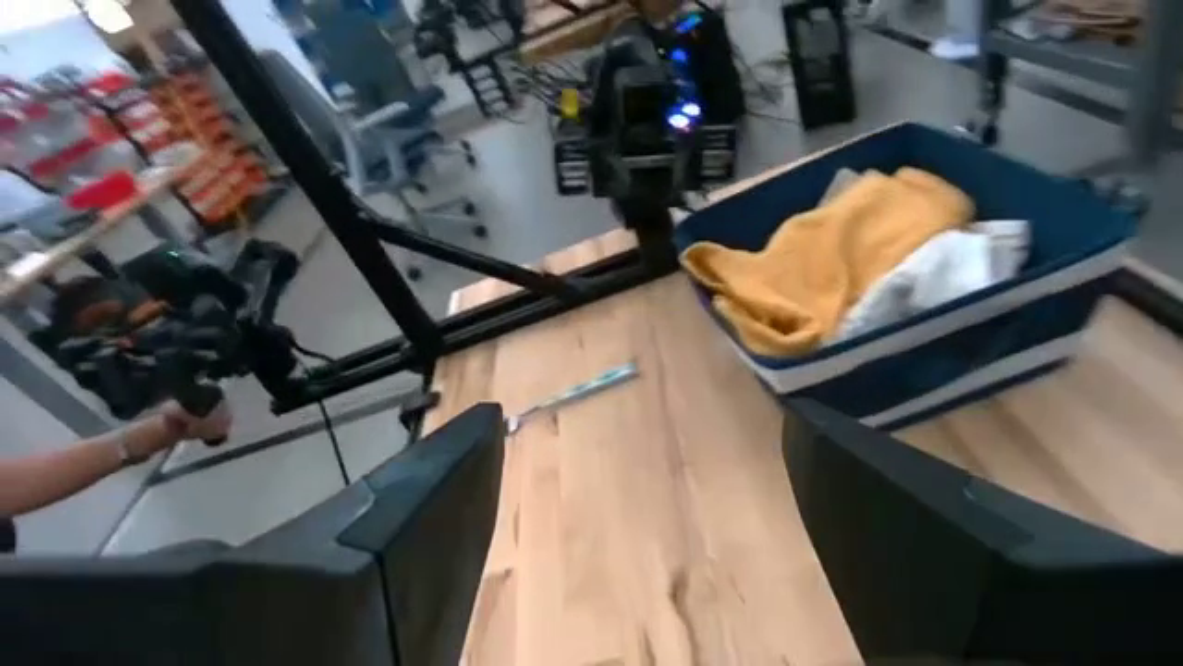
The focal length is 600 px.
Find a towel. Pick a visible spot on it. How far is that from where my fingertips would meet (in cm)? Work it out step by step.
Where the fingertips would meet: pixel (645, 435), depth ≈ 10.9 cm
Towel: pixel (786, 287), depth ≈ 54.6 cm
Ahead = object depth − fingertip depth = 54.6 − 10.9 = 43.7 cm
Right of the fingertips ≈ 17.2 cm
Down from the fingertips ≈ -6.1 cm
Straight-line distance = √(ahead² + right² + down²) = √(43.7² + 17.2² + (-6.1)²) = 47.4 cm
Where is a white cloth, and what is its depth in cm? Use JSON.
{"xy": [967, 259], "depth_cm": 48.0}
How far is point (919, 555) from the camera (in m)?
0.07
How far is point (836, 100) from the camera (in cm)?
257.0
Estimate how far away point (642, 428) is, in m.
0.62
